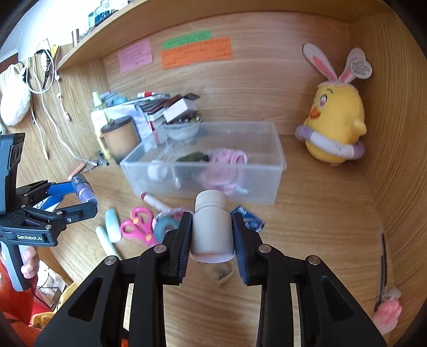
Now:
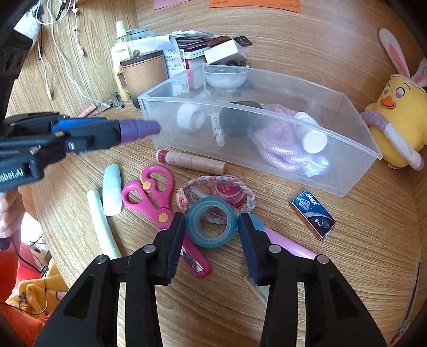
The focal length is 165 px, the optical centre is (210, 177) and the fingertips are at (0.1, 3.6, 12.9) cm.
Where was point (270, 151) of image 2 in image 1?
[210, 185]
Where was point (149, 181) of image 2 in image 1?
[136, 218]
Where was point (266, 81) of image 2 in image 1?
[215, 127]
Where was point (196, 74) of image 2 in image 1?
[160, 133]
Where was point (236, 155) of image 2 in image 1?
[191, 191]
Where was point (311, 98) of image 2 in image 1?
[247, 134]
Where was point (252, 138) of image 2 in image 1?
[196, 180]
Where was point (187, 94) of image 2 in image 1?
[155, 149]
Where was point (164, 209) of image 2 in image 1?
[149, 234]
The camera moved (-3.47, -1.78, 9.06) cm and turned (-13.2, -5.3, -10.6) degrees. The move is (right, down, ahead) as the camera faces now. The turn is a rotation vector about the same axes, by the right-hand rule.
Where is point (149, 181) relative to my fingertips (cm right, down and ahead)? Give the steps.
In image 1: (136, 218)
Lens distortion: too large to triangulate
Depth ≈ 17.0 cm
Right of the camera ≈ -6.6 cm
Down from the camera ≈ 0.4 cm
From the fingertips = (right, down, depth) - fingertips = (-6.6, 0.4, 17.0) - (0.1, 3.6, 12.9) = (-6.7, -3.2, 4.1) cm
Would closing now pinch that exact spot? no
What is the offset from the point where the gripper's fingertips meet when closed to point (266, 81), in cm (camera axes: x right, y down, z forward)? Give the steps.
In image 1: (215, 127)
Lens distortion: too large to triangulate
Depth ≈ 22.5 cm
Right of the camera ≈ 9.2 cm
Down from the camera ≈ -15.5 cm
From the fingertips = (right, down, depth) - fingertips = (9.2, -15.5, 22.5) - (0.1, 3.6, 12.9) = (9.1, -19.1, 9.6) cm
Would closing now pinch that exact spot? no
